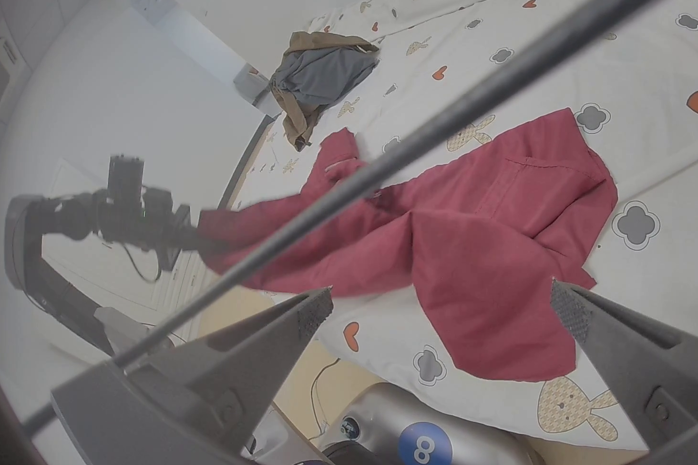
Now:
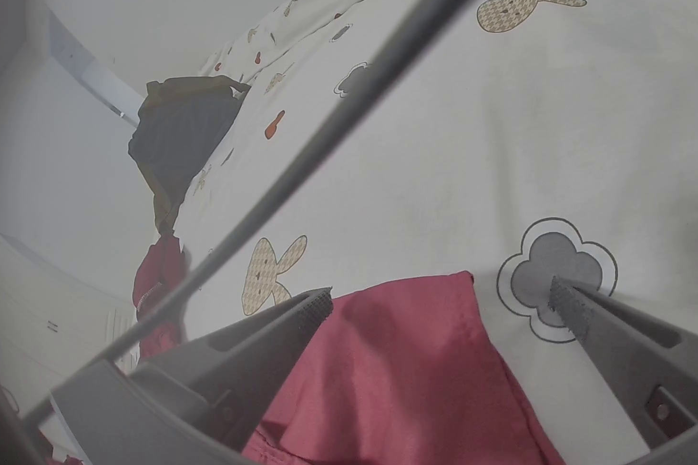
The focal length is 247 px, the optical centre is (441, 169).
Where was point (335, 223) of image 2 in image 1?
[512, 109]
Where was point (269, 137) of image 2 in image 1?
[438, 79]
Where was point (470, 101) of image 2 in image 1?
[566, 72]
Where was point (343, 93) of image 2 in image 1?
[498, 62]
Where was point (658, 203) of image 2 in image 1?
[621, 102]
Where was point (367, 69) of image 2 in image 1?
[510, 52]
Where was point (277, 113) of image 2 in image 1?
[439, 67]
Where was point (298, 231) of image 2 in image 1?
[489, 114]
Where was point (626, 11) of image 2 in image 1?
[631, 44]
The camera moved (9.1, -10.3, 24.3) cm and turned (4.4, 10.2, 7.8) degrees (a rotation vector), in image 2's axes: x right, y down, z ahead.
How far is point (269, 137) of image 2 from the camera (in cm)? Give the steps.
Same point in image 1: (438, 79)
Lens distortion: too large to triangulate
Estimated depth ≈ 26.2 cm
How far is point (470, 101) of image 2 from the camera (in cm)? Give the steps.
Same point in image 1: (566, 72)
Lens distortion: too large to triangulate
Estimated depth ≈ 13.4 cm
